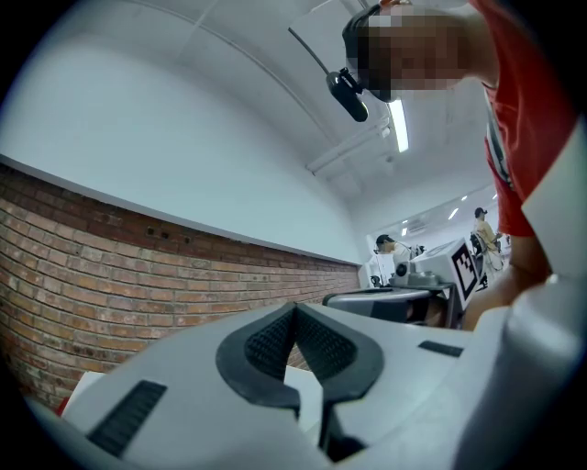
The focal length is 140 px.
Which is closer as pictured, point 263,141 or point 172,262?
point 172,262

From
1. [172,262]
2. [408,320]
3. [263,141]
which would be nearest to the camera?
[408,320]

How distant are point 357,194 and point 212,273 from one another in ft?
11.984

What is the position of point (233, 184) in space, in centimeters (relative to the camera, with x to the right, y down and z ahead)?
(-40.6, -33.8, 86.7)

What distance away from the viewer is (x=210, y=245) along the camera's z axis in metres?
0.755

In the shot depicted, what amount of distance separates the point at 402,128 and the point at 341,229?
1922mm

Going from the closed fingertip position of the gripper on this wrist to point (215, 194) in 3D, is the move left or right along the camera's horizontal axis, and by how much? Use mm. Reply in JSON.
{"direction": "left", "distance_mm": 468}

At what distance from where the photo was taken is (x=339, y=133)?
2.035 m

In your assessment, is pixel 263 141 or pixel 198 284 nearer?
pixel 198 284

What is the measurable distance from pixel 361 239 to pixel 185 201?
134.41 inches

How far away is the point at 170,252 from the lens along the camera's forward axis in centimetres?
56.6

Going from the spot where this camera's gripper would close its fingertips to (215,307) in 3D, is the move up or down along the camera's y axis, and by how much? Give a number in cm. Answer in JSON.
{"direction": "down", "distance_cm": 34.8}

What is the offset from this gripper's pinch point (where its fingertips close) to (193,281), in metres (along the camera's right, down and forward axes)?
(-0.532, 0.189, 0.504)

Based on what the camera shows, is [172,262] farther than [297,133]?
No

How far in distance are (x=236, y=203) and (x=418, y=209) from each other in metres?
3.600

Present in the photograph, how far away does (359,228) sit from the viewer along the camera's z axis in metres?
3.305

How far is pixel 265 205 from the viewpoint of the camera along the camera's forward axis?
1.059 m

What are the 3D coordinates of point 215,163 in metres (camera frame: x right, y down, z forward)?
(-0.512, -0.470, 0.791)

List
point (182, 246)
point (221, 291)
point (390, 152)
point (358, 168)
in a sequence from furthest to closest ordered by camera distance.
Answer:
point (358, 168), point (390, 152), point (221, 291), point (182, 246)

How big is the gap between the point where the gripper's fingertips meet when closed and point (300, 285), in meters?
1.238

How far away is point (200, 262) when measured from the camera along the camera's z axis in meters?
0.677

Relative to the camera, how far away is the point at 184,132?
640mm

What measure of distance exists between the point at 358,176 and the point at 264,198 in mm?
2889

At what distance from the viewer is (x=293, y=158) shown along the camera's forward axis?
1.818 meters

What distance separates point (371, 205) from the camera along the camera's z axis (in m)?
3.194

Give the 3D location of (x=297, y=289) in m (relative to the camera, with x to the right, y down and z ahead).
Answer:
(0.037, 0.503, 1.225)

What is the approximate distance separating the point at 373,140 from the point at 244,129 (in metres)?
1.751
